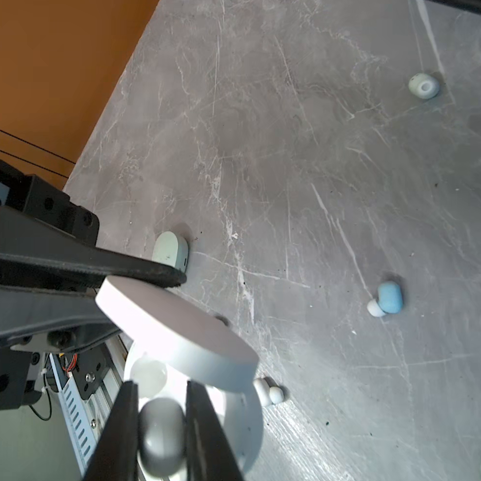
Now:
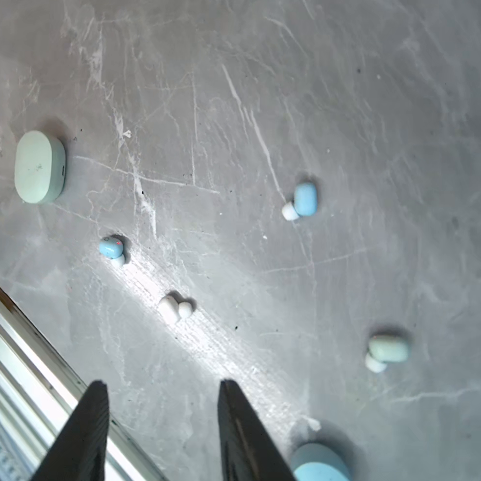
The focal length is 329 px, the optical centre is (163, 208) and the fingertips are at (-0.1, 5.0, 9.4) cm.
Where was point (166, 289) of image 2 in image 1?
[260, 373]
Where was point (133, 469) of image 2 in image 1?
out of view
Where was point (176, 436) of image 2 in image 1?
out of view
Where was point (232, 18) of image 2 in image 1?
[319, 149]
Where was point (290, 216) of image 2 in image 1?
[376, 312]
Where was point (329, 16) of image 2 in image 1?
[403, 144]
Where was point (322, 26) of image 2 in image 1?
[397, 151]
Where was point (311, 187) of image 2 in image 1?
[395, 286]
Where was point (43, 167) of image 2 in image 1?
[170, 257]
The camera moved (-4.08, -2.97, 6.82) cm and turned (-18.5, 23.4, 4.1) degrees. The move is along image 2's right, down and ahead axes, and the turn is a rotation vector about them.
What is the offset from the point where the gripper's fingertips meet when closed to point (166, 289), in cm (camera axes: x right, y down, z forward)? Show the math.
Same point in image 1: (260, 373)
Lens distortion: small
Corrected for the turn = (260, 373) rotated by (18.5, -23.4, -4.1) degrees = (126, 249)
Disparity in x = 126 - 166 = -40 px
Pixels from centre = 126 - 163 = -37 px
Depth = (focal length * move right - pixels from centre * move ahead) / disparity = (329 * (-4.08) - (-37) * 6.82) / (-40) = (-1342.32 - (-252.34)) / (-40) = -1089.98 / (-40) = 27.2 cm
Right of the camera: about 0.3 cm
Down from the camera: about 6.3 cm
From the fingertips = (right, down, depth) - fingertips = (0.3, 6.3, 27.2) - (-0.1, 5.0, 9.4) = (0.4, 1.3, 17.8) cm
Is that point where the fingertips would close? no
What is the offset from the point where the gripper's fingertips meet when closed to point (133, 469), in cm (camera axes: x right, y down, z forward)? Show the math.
Same point in image 1: out of view, so can't triangulate
Depth by eye: about 29.1 cm
Right of the camera: about -2.6 cm
Down from the camera: about 21.6 cm
From the fingertips = (right, down, depth) - fingertips = (-2.6, 21.6, 29.1) - (-0.1, 5.0, 9.4) = (-2.5, 16.6, 19.7) cm
Is that point where the fingertips would close? no
